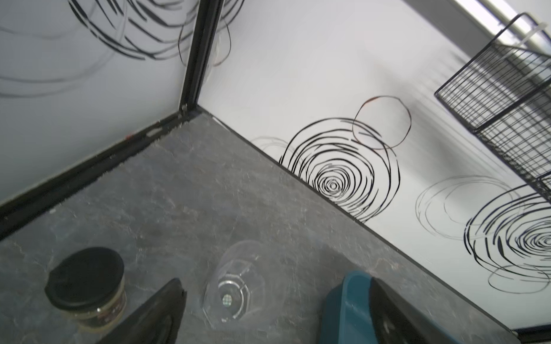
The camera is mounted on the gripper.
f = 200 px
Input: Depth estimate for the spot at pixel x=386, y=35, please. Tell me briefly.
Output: The depth of the spot at pixel x=386, y=35 is 36.6 cm.
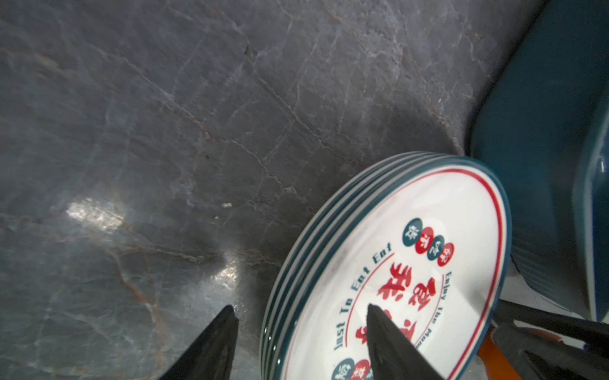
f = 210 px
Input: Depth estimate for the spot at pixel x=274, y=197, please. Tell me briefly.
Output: The depth of the spot at pixel x=274, y=197 is 11.7 cm.
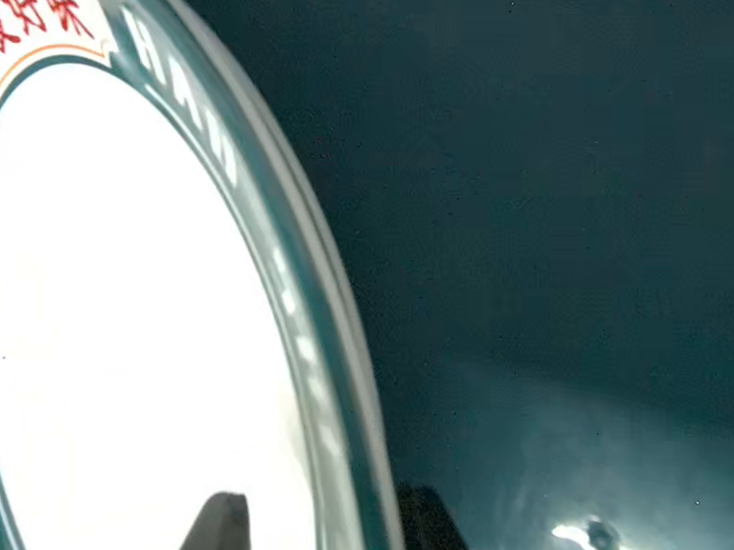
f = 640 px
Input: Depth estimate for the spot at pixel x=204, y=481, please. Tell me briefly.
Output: The depth of the spot at pixel x=204, y=481 is 15.1 cm.
